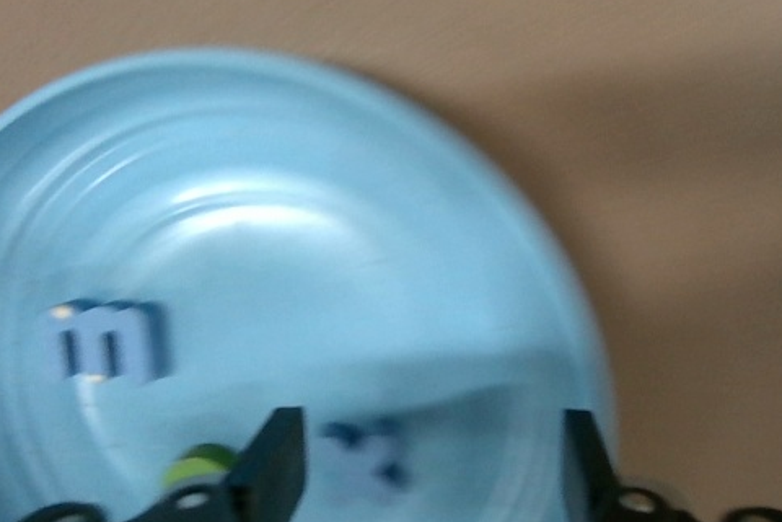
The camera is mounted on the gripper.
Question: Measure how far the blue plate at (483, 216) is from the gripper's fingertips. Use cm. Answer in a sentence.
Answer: I'd put it at 6.5 cm.

